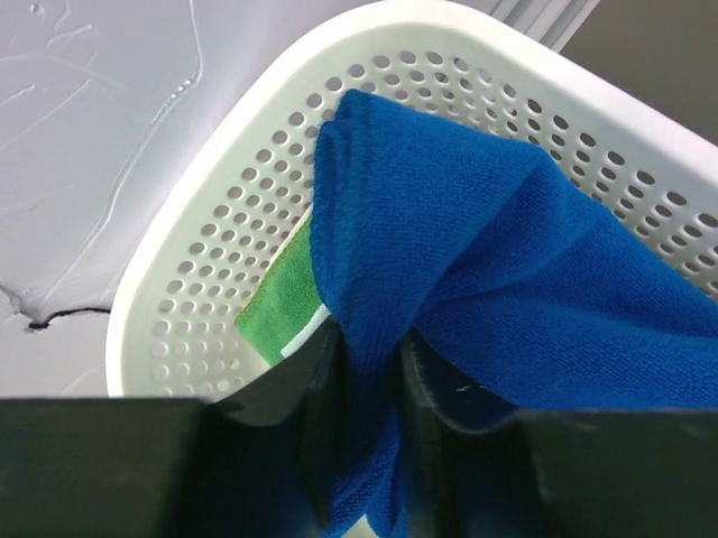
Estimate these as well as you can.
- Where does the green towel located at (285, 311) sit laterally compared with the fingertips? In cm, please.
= 4 left
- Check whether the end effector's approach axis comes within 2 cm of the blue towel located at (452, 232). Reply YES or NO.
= NO
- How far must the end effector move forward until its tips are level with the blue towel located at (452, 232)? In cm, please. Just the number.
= 1
